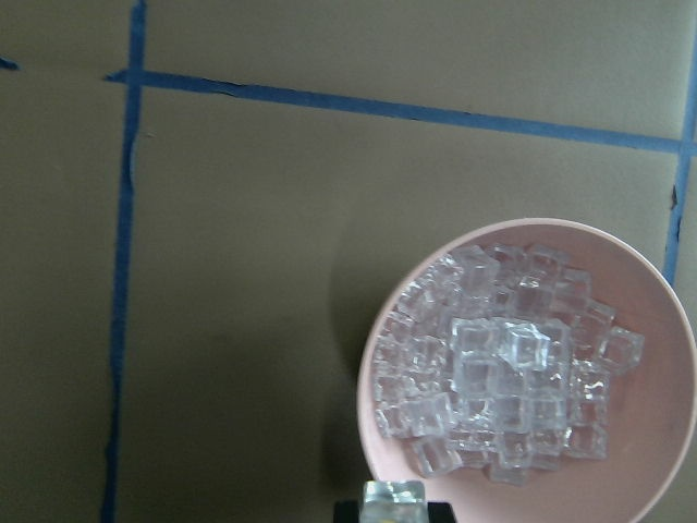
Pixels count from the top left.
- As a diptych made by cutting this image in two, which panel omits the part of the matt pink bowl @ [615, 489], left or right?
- Left
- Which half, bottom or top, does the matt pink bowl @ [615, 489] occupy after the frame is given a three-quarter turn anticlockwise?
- Bottom
